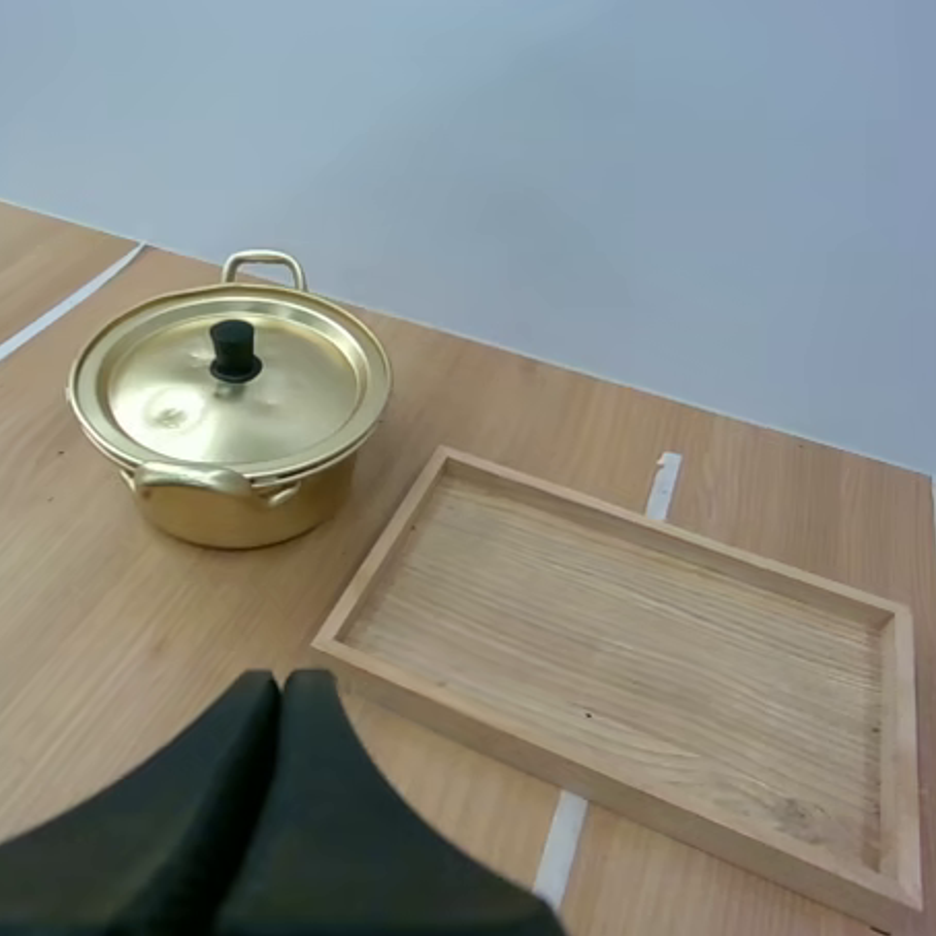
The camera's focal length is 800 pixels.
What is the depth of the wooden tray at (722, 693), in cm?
35.4
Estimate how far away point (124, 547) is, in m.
0.436
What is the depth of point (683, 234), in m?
0.482
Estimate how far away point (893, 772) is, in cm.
33.9
